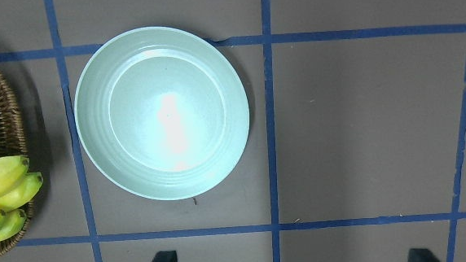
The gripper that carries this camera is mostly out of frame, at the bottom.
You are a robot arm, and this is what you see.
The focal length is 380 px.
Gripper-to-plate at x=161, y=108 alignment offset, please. left 14.0 cm, up 4.3 cm
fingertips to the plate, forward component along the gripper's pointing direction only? 30.1 cm
